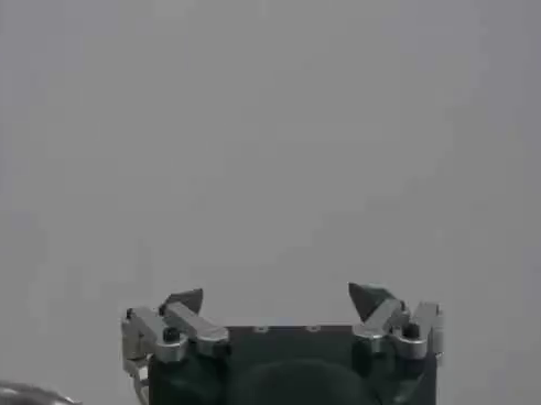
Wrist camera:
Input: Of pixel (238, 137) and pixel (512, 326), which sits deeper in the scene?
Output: It would be pixel (238, 137).
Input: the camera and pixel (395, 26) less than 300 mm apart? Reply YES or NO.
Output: NO
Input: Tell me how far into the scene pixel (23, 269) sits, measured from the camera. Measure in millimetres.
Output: About 615 mm.
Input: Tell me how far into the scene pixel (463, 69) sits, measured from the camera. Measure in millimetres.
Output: Around 516 mm.
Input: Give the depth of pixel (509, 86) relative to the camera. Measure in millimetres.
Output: Close to 500 mm.
